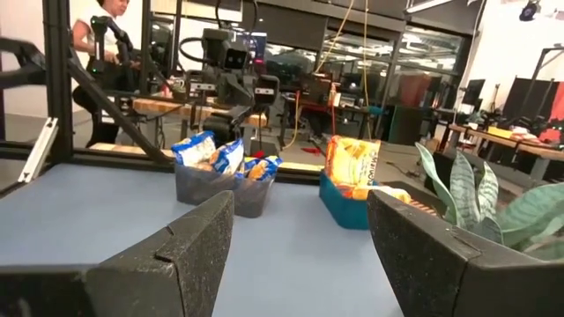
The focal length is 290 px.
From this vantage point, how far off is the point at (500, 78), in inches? Estimated at 169.4 inches.
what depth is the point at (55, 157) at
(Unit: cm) About 63.9 centimetres from the camera.
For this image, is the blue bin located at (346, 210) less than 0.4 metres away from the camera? nope
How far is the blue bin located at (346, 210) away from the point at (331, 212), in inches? roughly 2.5 inches
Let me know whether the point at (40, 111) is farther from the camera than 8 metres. nope
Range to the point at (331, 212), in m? Maybe 0.620 metres.
